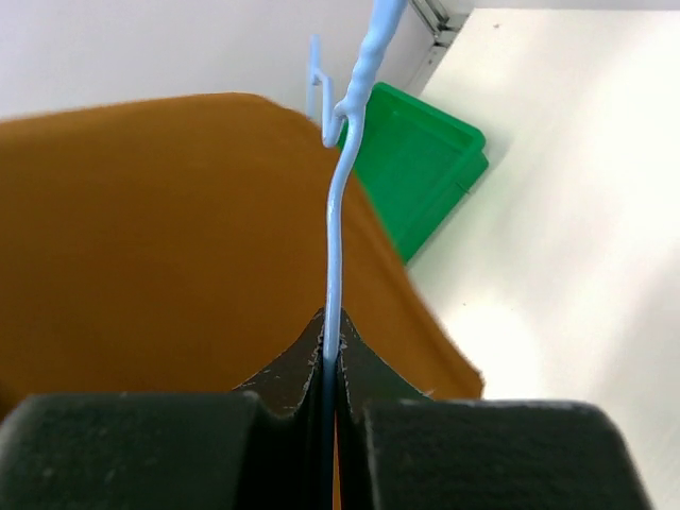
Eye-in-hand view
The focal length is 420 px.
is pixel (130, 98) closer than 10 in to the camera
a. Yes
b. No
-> b
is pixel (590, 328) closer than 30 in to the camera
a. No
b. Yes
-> b
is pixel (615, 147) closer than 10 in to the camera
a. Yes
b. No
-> b
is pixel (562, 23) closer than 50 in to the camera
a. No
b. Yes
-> b
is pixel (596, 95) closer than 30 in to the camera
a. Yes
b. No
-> a
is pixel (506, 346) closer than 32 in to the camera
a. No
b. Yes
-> b
